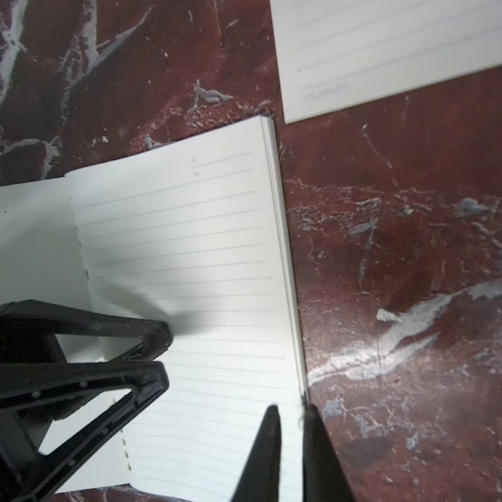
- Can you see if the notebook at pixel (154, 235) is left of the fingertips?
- Yep.
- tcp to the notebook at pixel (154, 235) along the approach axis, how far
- 0.099 m.
